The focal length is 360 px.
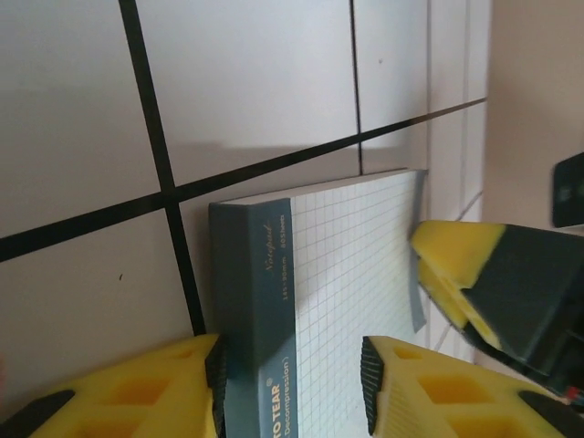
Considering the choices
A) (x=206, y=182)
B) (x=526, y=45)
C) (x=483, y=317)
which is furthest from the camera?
(x=526, y=45)

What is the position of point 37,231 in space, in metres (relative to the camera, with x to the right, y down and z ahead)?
(-0.046, 0.002, 0.065)

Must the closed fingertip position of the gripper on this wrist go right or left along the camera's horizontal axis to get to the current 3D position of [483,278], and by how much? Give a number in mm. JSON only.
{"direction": "right", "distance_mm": 81}

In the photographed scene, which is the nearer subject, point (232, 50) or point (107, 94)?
point (107, 94)

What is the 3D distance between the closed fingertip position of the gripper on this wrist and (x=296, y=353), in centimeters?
0.6

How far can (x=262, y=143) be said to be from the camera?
0.110 meters

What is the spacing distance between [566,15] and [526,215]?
0.218m

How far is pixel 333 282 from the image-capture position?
0.121 m

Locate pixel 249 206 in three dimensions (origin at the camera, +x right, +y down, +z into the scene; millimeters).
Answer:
(-9, -3, 81)

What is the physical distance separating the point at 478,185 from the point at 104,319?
400mm

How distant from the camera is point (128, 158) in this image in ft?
0.253

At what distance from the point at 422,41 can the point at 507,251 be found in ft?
0.435

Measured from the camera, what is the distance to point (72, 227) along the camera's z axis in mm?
70

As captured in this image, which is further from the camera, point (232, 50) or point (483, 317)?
point (483, 317)

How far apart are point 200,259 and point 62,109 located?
0.046 m

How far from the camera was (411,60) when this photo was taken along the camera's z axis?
201mm

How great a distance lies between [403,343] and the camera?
8.4 cm

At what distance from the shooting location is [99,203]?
7.3 cm

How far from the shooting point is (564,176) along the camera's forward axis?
0.205 m

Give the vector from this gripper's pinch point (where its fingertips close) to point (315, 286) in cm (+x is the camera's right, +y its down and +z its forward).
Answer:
(0.6, -1.4, 1.7)

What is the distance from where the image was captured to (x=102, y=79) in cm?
7.1

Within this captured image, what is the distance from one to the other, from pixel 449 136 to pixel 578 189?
10.2cm

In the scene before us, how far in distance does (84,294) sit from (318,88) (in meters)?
0.101

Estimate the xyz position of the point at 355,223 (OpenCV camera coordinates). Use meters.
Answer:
(0.024, 0.001, 0.133)

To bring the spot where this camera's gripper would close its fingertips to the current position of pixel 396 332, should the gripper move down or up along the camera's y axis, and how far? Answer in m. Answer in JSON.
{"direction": "down", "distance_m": 0.026}

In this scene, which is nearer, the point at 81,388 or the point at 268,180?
the point at 81,388

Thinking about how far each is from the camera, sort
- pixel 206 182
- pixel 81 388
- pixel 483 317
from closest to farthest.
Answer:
pixel 81 388 → pixel 206 182 → pixel 483 317
